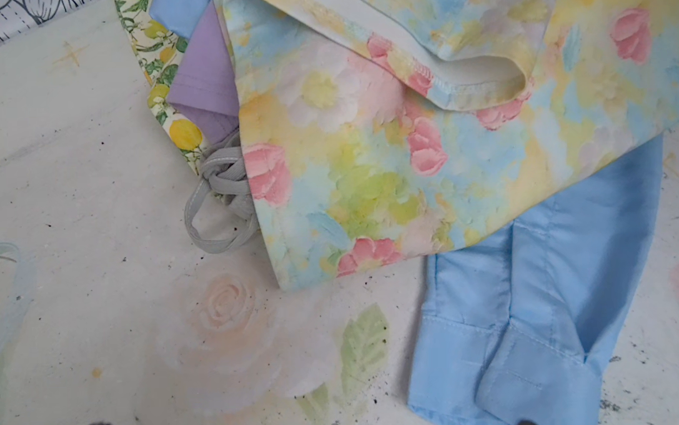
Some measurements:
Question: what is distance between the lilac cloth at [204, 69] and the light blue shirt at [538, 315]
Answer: 25.8 cm

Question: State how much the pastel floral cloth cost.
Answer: I can't tell the price of the cloth from the photo.

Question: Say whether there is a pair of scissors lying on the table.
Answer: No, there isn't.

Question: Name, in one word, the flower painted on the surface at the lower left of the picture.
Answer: Rose

